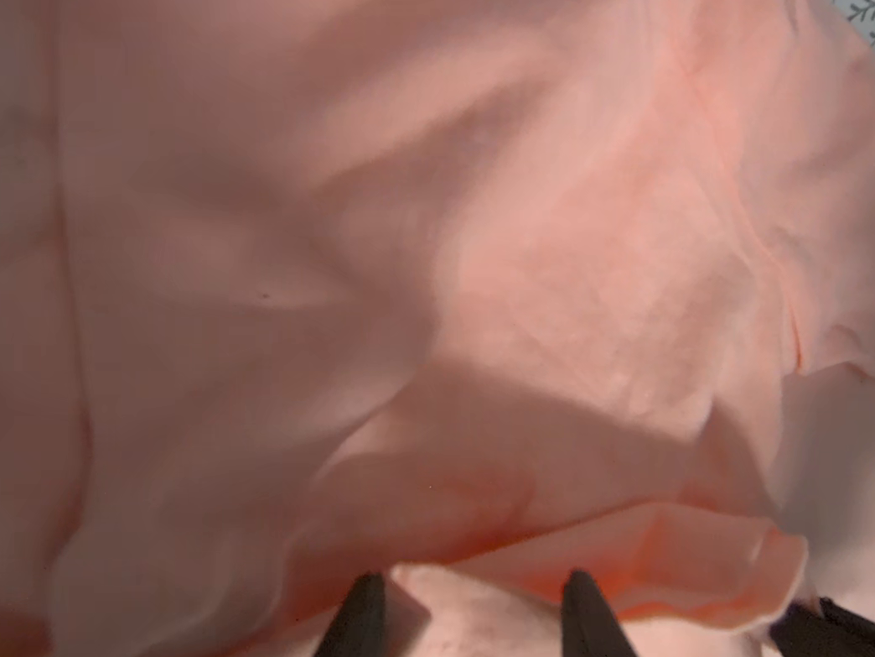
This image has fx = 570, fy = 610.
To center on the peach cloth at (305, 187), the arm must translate left.
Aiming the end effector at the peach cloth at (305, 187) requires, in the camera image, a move up.
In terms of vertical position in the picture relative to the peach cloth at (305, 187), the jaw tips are further down.
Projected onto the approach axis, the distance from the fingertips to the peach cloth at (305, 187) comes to 4 cm.
